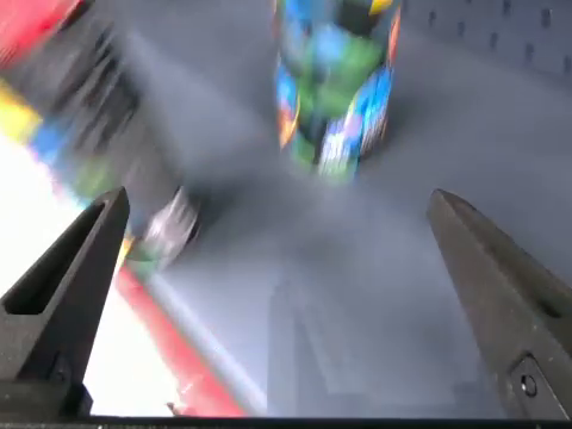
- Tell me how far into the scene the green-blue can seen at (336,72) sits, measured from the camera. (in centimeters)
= 18.1
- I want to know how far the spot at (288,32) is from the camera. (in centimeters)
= 17.6
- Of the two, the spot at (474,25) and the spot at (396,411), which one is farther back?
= spot at (474,25)
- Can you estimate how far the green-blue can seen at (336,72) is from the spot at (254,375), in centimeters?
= 14.8
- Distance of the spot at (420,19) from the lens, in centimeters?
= 32.6
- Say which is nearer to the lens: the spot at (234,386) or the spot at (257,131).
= spot at (234,386)
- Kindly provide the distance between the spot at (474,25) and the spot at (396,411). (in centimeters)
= 27.1
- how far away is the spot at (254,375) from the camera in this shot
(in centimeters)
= 18.8
